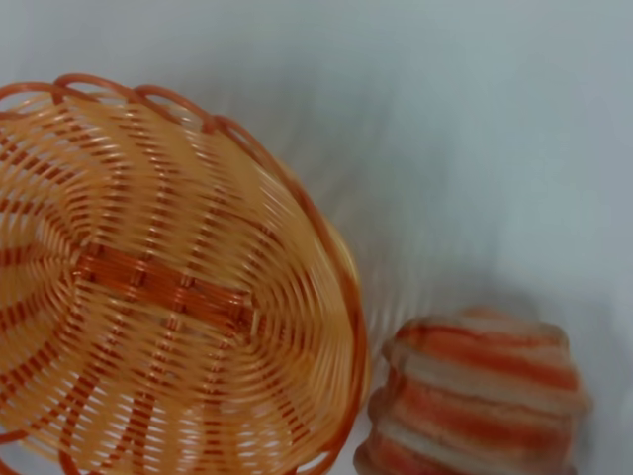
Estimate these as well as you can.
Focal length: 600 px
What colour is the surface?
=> The surface is a pale greyish white.
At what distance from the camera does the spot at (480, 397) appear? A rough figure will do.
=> 17 centimeters
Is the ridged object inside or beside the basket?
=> Beside
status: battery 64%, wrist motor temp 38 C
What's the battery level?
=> 64%
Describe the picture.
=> A woven orange-brown basket sits on a pale surface with a ridged, red-and-cream striped object near it.
